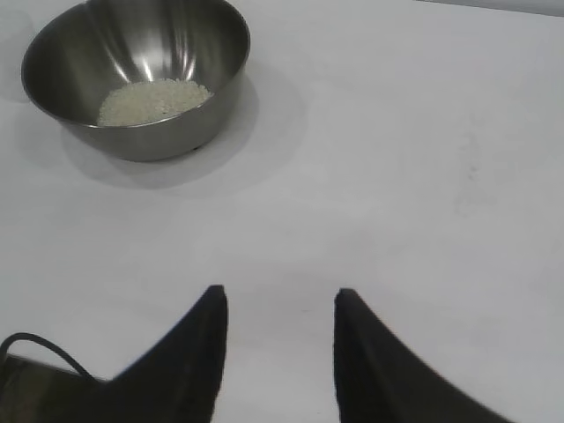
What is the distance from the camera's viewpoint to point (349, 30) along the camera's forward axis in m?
0.53

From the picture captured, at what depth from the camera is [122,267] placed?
366mm

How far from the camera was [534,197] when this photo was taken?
0.39 metres

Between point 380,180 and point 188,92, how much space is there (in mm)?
203

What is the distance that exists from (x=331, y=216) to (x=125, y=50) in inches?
10.42

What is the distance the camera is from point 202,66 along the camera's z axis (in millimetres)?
446

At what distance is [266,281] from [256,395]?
0.273 ft

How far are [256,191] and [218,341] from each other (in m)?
0.30

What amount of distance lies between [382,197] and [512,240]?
0.353 feet

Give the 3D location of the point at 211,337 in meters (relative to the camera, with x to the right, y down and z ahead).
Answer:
(-0.016, 0.029, 0.097)

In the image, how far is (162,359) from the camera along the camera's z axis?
83mm

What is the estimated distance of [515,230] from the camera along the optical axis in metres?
0.37

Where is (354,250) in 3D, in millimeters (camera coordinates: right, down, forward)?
(57, 40, 367)

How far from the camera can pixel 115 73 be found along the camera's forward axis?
451 millimetres

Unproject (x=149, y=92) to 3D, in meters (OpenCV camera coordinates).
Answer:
(-0.133, -0.107, 0.445)

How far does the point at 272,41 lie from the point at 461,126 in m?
0.23

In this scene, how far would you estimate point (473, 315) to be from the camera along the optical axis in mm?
332

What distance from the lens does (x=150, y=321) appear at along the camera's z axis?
33.7cm
